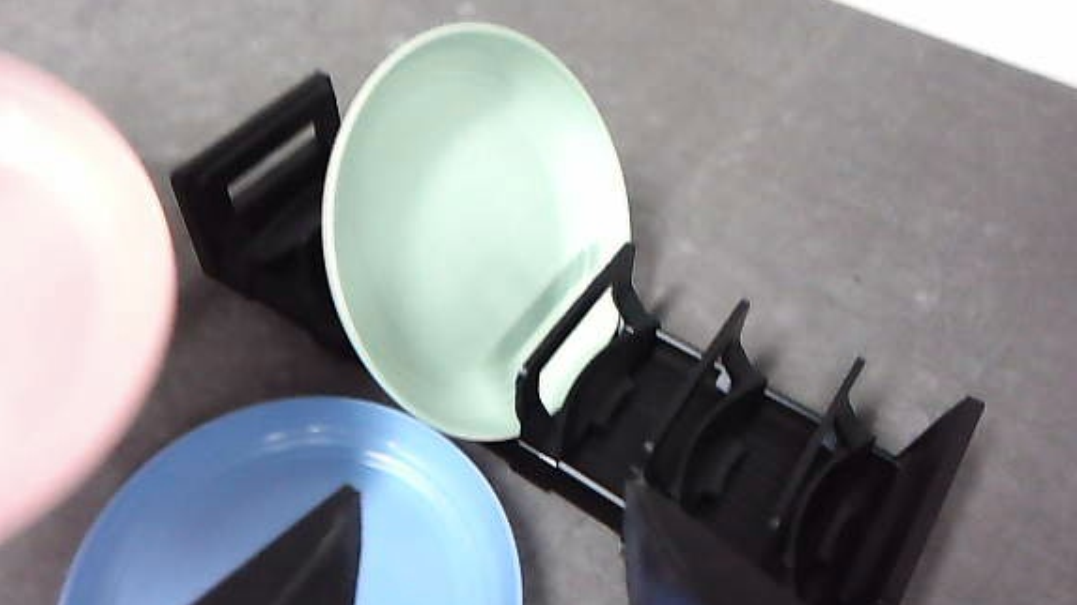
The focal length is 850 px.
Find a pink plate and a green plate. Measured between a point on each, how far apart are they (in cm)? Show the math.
Pink plate: at (27, 263), depth: about 32.9 cm
Green plate: at (472, 209), depth: about 43.4 cm
Offset in the image plane: about 17.3 cm
Depth offset = 43.4 - 32.9 = 10.5 cm
Total distance = sqrt(offset in the image plane^2 + depth offset^2) = sqrt(17.3^2 + 10.5^2) = 20.2 cm
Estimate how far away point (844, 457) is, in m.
0.417
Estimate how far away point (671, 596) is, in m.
0.096
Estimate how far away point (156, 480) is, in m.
0.403
